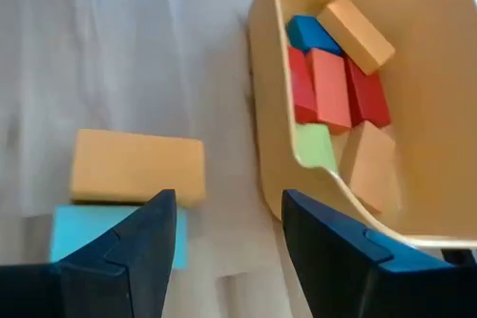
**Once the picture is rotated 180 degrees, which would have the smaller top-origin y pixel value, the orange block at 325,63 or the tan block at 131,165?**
the tan block

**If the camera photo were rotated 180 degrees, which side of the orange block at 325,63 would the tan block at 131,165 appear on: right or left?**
right

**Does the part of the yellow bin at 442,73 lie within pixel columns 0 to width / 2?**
no

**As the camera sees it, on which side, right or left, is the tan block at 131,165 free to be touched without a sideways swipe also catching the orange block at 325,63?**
left

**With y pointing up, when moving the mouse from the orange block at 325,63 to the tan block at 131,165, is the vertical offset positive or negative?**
negative

